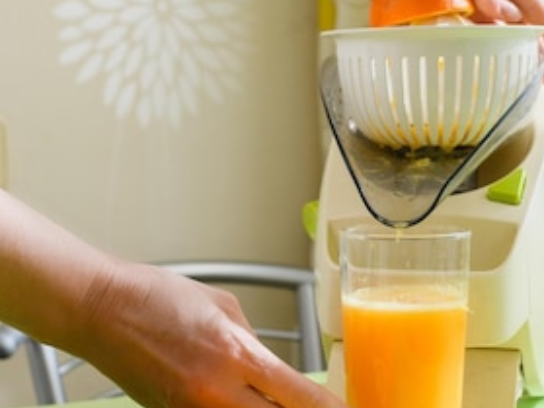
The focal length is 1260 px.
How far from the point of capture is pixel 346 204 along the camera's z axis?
105 cm

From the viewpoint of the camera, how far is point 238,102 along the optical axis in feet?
6.75

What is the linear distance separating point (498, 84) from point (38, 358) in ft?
2.92

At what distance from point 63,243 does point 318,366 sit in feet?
3.66

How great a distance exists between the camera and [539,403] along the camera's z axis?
1.16 meters

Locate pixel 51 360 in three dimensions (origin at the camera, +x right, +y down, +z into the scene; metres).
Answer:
(-0.29, 0.20, 1.66)

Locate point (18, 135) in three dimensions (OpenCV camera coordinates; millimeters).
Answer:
(-379, -102, 1922)

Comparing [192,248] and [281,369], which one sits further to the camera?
[192,248]

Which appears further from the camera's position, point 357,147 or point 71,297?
point 357,147

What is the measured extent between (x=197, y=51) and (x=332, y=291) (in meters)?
1.08

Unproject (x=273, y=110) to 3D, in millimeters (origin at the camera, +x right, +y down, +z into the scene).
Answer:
(4, -153, 2076)

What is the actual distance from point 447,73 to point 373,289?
17 centimetres

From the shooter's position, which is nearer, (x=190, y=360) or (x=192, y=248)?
(x=190, y=360)

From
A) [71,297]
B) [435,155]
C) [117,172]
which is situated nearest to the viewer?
[71,297]

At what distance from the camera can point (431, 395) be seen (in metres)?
0.91

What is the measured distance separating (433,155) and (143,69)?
3.47 feet

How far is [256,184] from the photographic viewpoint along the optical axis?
2.07 meters

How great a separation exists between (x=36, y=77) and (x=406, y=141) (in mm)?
1032

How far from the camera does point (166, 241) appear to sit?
6.61 ft

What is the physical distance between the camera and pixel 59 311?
2.71 ft

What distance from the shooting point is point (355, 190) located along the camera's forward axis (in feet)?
3.44

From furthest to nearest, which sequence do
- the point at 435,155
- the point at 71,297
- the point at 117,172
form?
1. the point at 117,172
2. the point at 435,155
3. the point at 71,297

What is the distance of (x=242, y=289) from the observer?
2.08 metres
